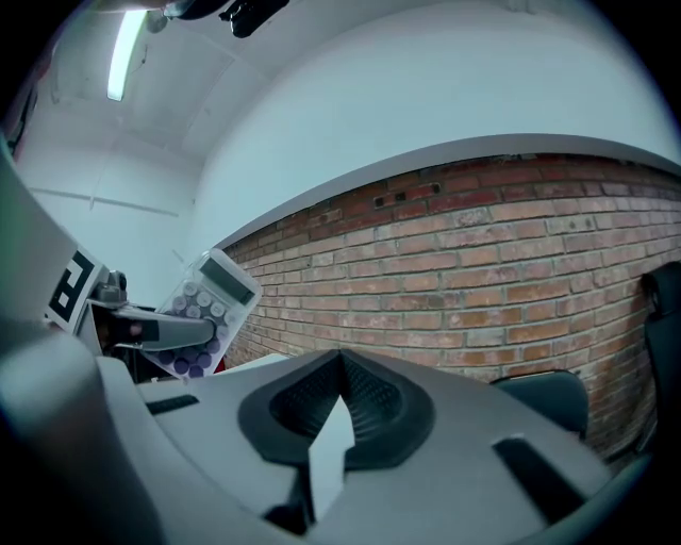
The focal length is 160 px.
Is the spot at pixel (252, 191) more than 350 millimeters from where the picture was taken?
yes
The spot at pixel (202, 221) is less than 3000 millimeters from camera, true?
yes
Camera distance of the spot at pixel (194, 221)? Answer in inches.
Looks like 59.7 inches.
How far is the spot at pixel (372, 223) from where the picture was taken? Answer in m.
0.538 meters.
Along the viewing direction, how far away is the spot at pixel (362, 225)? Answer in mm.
The spot at pixel (362, 225) sits about 560 millimeters away.
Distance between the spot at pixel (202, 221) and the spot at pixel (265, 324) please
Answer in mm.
About 1289 millimeters, straight-line.
